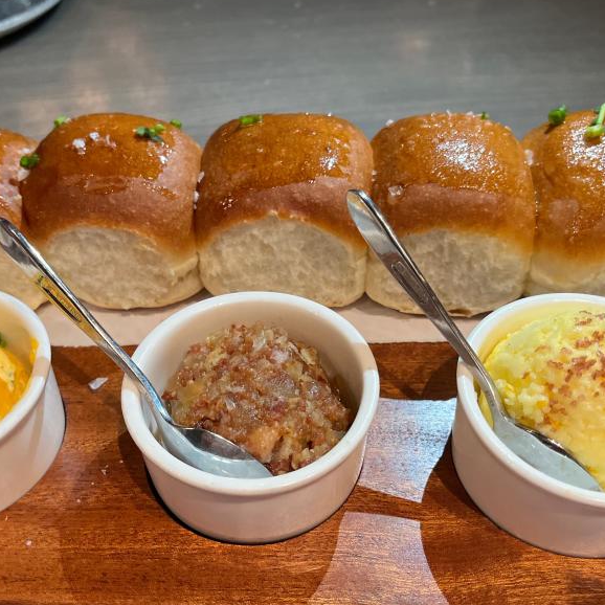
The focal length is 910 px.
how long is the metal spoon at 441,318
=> Probably 106 mm.
